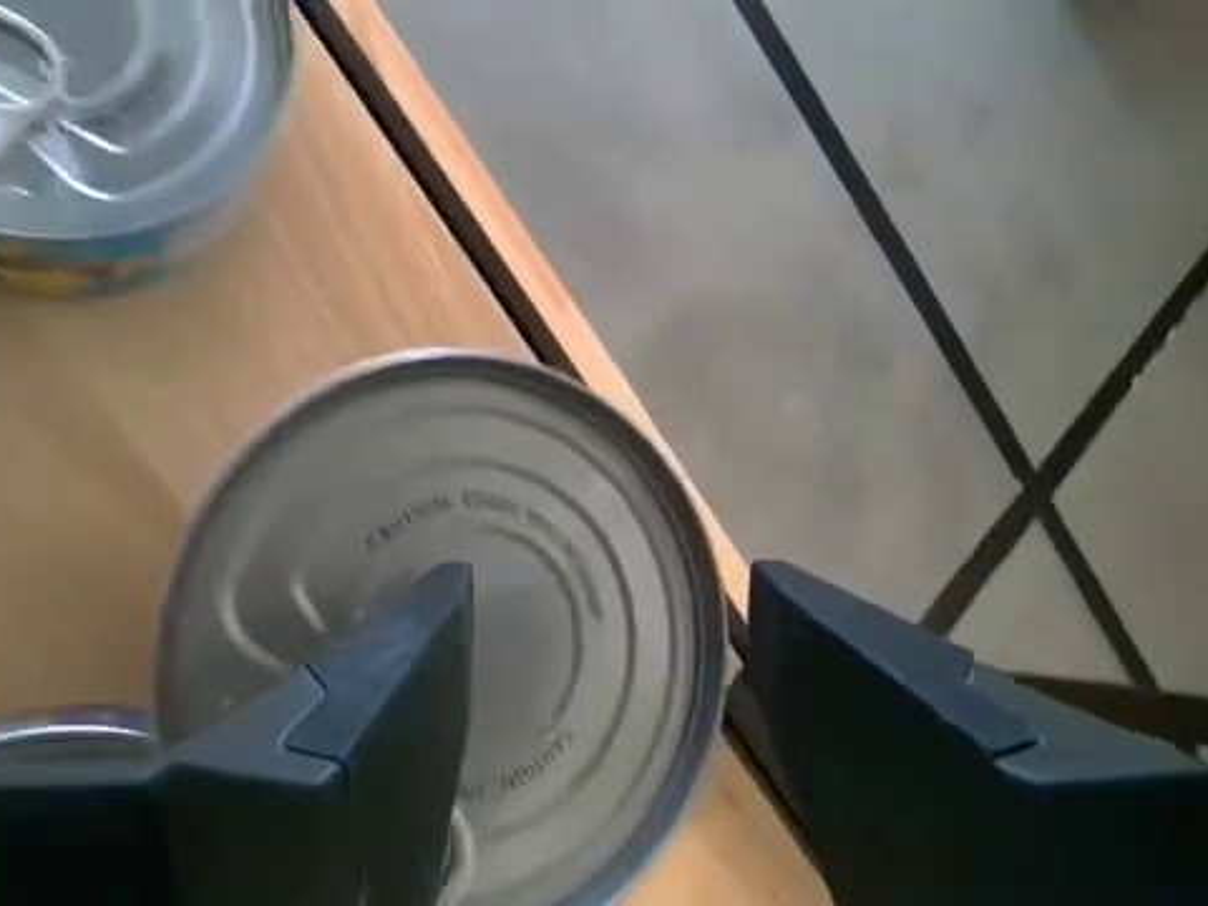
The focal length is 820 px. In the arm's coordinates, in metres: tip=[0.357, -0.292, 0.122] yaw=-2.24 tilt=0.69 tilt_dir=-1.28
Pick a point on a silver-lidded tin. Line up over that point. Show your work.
Silver-lidded tin: pixel (537, 605)
Where the gripper would land: (571, 597)
Offset right in the image ≈ -0.005 m
Offset up in the image ≈ -0.002 m
Image right, in the arm's axes = (cos(yaw), sin(yaw)) = (cos(-2.24), sin(-2.24)) = (-0.620, -0.784)
Image up, in the arm's axes = (-sin(yaw), cos(yaw)) = (0.784, -0.620)
Move = offset right · image right + offset up · image up = -0.005 · (-0.620, -0.784) + (-0.002) · (0.784, -0.620) = (0.002, 0.005) m
Goal = tip + move = (0.357, -0.292) + (0.002, 0.005) = (0.359, -0.287) m
Length of the move = √(0.002² + 0.005²) = 0.005 m
Already lined up (within 0.02 m)? 0.005 < 0.02, so yes
